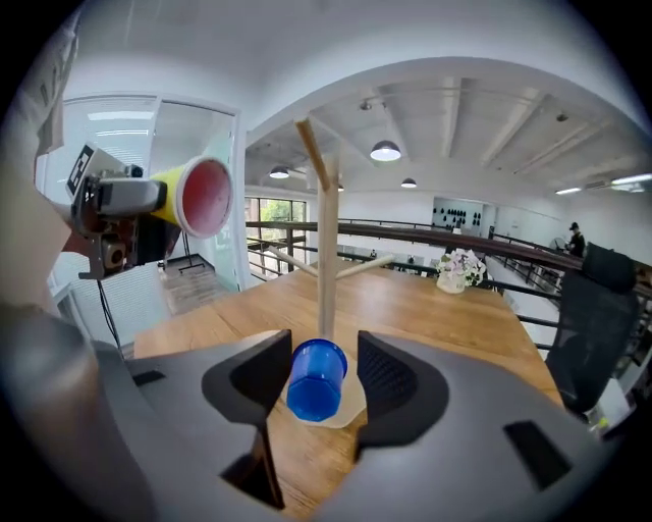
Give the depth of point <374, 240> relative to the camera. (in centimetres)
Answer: Roughly 647.3 centimetres.
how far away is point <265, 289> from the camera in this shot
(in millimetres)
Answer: Roughly 581 millimetres.
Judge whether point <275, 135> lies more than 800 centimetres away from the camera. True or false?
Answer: False.
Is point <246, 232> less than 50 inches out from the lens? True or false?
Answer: False.
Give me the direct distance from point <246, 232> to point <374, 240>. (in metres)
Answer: Roughly 5.626 metres.
